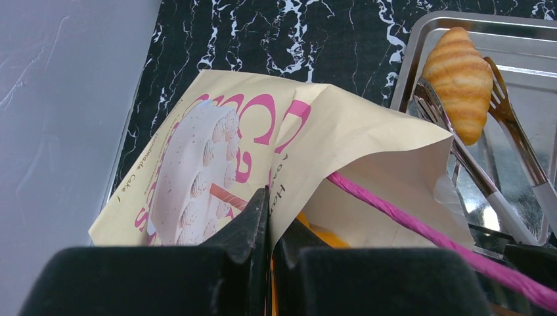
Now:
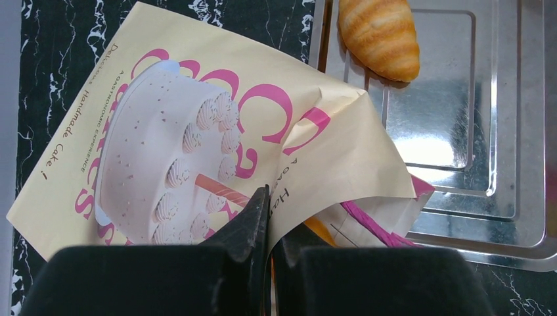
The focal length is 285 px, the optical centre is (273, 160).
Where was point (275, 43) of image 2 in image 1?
[359, 92]
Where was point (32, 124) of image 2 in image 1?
[139, 125]
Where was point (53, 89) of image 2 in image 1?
[161, 99]
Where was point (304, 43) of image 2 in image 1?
[386, 97]
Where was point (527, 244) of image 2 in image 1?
out of view
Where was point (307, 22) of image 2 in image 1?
[391, 78]
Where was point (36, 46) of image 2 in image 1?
[156, 64]
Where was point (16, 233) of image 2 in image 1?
hidden
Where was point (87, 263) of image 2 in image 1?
on the gripper
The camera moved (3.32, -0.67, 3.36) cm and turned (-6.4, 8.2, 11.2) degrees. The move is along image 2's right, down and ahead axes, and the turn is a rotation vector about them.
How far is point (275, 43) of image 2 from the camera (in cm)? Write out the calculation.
Match in image 1: (359, 92)
Lens distortion: small
With the camera's turn undone = (359, 92) rotated by (6.4, -8.2, -11.2) degrees = (301, 48)
Disparity in x = 301 - 275 = 26 px
Pixels from centre = 301 - 273 = 28 px
Depth = (focal length × move right - pixels from centre × move ahead) / disparity = (285 × 3.32 - 28 × 3.36) / 26 = (946.2 - 94.08) / 26 = 852.12 / 26 = 32.8 cm
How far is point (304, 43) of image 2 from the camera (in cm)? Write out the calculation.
Match in image 1: (386, 97)
Lens distortion: small
With the camera's turn undone = (386, 97) rotated by (6.4, -8.2, -11.2) degrees = (327, 49)
Disparity in x = 327 - 304 = 23 px
Pixels from centre = 327 - 273 = 54 px
Depth = (focal length × move right - pixels from centre × move ahead) / disparity = (285 × 3.32 - 54 × 3.36) / 23 = (946.2 - 181.44) / 23 = 764.76 / 23 = 33.3 cm
